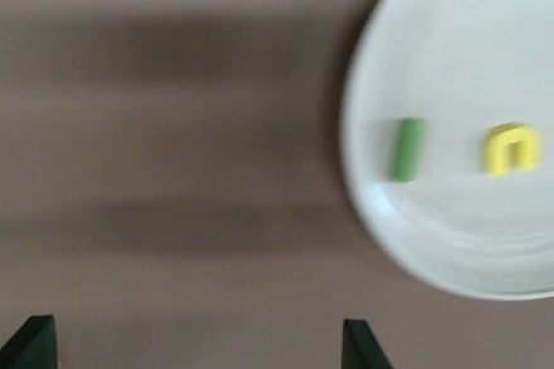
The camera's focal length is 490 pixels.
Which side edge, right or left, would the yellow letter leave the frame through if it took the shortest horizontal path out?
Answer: right
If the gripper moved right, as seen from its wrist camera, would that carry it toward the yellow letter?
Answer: yes
